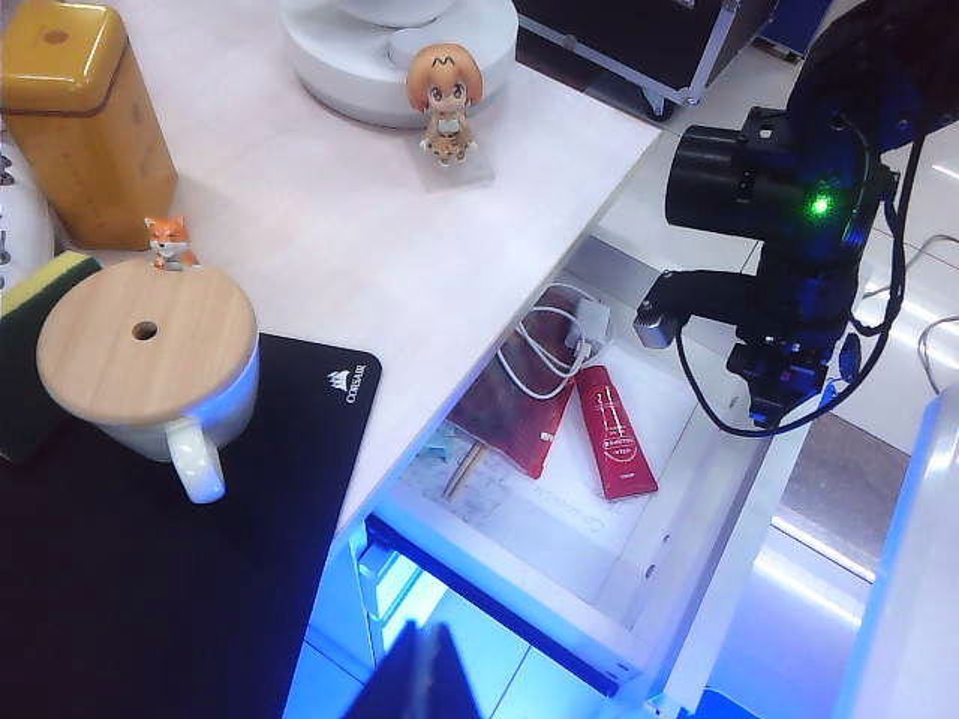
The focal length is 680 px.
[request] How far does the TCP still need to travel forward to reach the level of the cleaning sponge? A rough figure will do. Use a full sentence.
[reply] For the fingertips to be even with the cleaning sponge, the arm must advance 10 in.
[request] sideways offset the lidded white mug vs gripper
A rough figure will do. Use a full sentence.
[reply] The sideways correction needed to align the end effector with the lidded white mug is 7 in to the left.
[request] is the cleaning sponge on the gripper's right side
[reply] no
